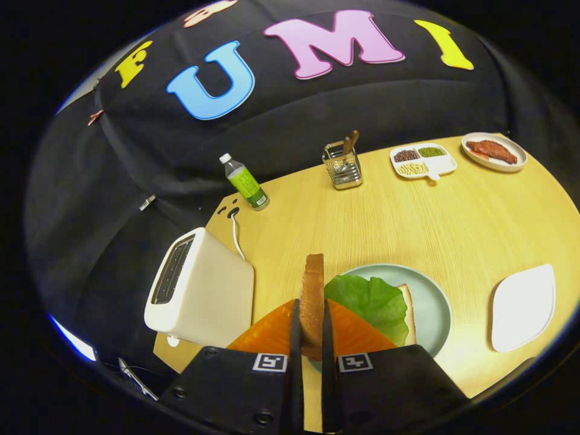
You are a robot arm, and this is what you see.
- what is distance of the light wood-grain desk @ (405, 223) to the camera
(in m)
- The depth is 0.322 m.
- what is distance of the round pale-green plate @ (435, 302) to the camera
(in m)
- The depth is 0.183 m.
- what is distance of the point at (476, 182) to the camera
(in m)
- The depth is 0.273 m.
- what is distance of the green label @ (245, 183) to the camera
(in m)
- The depth is 0.569 m.
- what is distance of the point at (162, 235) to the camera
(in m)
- The depth is 0.897 m.
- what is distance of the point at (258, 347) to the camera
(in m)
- The depth is 0.078 m.
